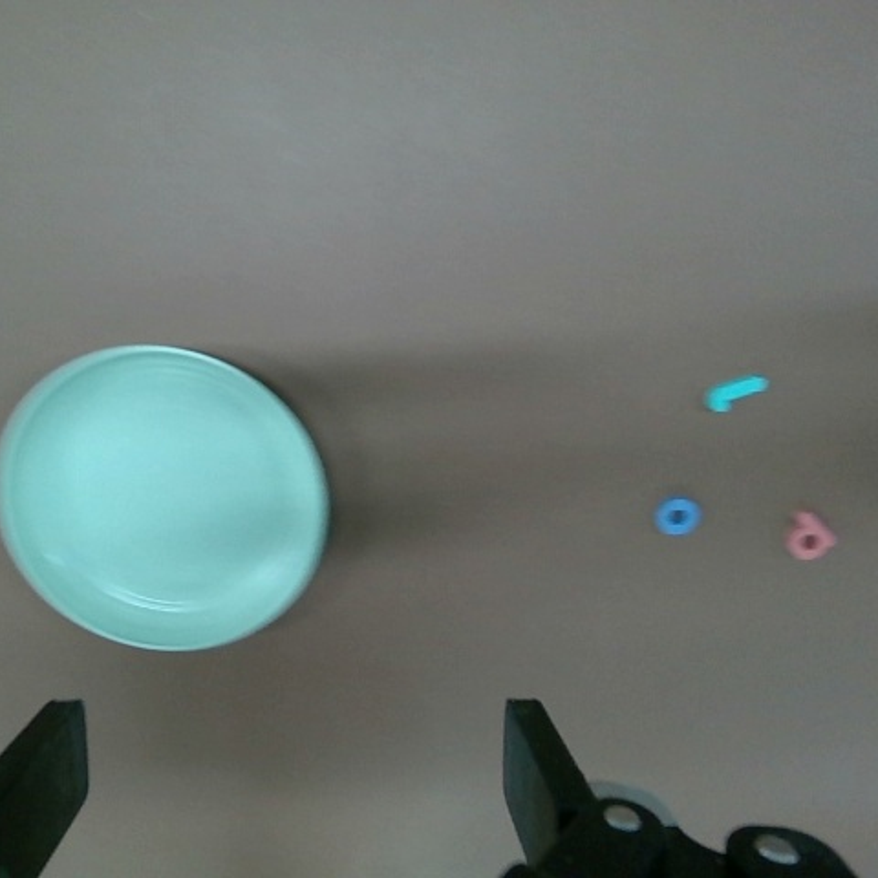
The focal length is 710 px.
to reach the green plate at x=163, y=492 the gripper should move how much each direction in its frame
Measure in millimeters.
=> left 103 mm, then up 8 mm, then forward 287 mm
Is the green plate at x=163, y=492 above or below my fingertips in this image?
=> above
